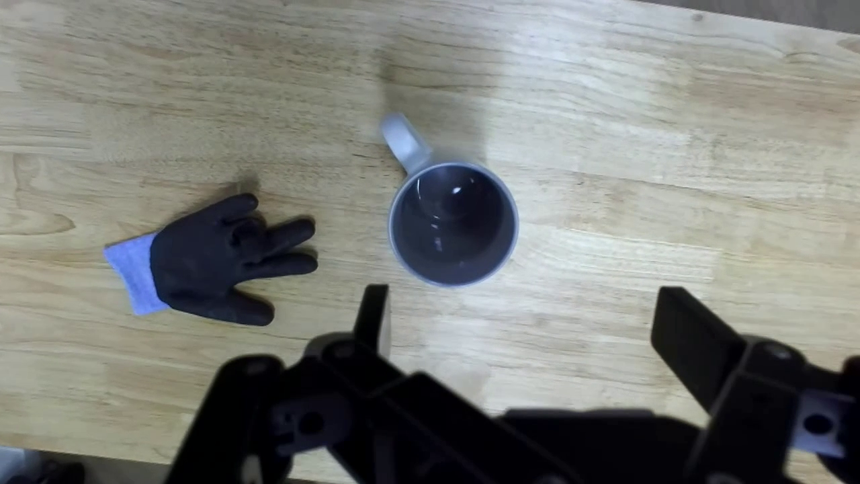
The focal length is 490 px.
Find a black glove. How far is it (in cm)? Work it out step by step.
Location: (215, 262)
Endpoints: (198, 211), (244, 324)
Span in the image = sqrt((244 - 198)^2 + (324 - 211)^2) = 122 px
Real span ≈ 11.2 cm
Distance = focal length * real span / span in the image = 490 * 11.2 / 122 = 45.0 cm
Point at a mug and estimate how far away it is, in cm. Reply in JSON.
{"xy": [453, 225], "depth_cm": 41.7}
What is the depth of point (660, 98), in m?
0.408
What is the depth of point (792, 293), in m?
0.466
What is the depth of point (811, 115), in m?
0.412
